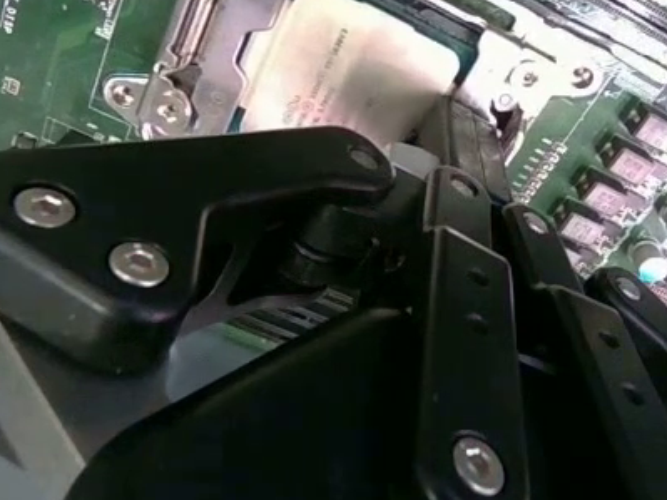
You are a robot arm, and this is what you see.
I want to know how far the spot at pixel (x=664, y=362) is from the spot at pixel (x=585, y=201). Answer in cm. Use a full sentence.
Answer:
From the spot at pixel (x=664, y=362) to the spot at pixel (x=585, y=201) it is 6.3 cm.
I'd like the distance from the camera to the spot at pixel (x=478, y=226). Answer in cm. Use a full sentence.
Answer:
In this image, the depth of the spot at pixel (x=478, y=226) is roughly 11.1 cm.
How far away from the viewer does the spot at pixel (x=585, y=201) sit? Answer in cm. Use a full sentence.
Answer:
The spot at pixel (x=585, y=201) sits 16.0 cm from the camera.
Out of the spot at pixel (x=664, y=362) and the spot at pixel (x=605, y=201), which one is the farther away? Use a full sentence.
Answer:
Comparing how far the spot at pixel (x=664, y=362) and the spot at pixel (x=605, y=201) are from the camera, the farther is the spot at pixel (x=605, y=201).
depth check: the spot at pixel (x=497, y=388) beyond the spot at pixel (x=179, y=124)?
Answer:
no
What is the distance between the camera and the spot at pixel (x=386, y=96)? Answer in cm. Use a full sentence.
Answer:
The distance between the lens and the spot at pixel (x=386, y=96) is 14.6 cm.
